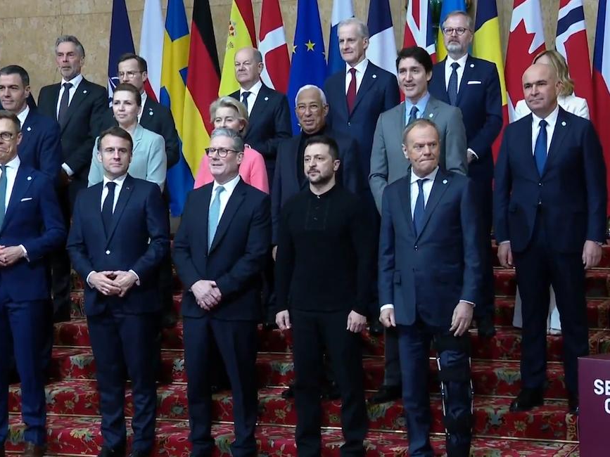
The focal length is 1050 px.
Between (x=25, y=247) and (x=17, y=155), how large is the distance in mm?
579

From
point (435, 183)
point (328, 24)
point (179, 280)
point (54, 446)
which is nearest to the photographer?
point (435, 183)

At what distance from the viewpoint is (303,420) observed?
424cm

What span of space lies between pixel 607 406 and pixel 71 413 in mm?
3331

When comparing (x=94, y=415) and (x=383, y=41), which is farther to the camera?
(x=383, y=41)

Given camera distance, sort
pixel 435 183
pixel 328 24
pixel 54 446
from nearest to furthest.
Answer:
pixel 435 183
pixel 54 446
pixel 328 24

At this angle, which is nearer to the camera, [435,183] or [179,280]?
[435,183]

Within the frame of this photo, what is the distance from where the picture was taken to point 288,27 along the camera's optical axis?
7.89 m

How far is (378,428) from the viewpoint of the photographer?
15.1ft

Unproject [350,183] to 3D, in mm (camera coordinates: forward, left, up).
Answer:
(4543, -196, 194)

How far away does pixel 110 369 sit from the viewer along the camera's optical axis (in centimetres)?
459

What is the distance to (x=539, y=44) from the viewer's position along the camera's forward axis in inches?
257

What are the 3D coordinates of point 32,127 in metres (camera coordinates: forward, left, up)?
(5.18, 1.34, 0.50)

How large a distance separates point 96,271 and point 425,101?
162 centimetres

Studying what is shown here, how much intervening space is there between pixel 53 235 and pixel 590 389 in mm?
2891

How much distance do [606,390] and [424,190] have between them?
1742 mm

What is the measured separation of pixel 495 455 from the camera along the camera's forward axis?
4.16m

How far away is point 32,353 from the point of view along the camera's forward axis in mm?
4708

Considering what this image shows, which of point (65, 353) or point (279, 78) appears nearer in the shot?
point (65, 353)

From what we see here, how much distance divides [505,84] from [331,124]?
1.99 m

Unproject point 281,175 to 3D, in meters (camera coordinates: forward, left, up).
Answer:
(4.73, 0.10, 0.24)

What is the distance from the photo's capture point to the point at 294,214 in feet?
14.1

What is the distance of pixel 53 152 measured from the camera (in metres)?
5.17
